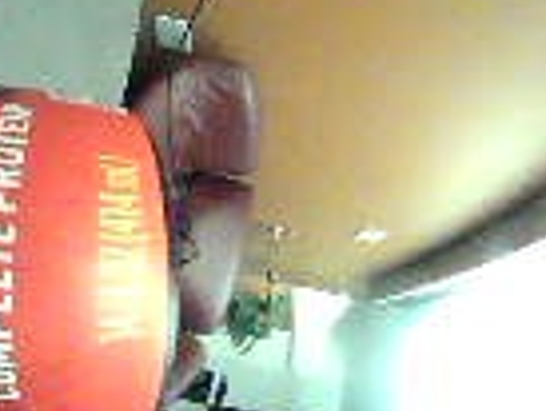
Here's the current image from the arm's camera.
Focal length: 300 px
> What distance is point x=416, y=101 from the camera at? Write numbers in words.
eighty-five centimetres
> Depth of point x=384, y=277 from the viewer? Write numbers in words.
two hundred fifty-nine centimetres
> the depth at point x=532, y=245? Write numbers in words.
one hundred twenty-three centimetres
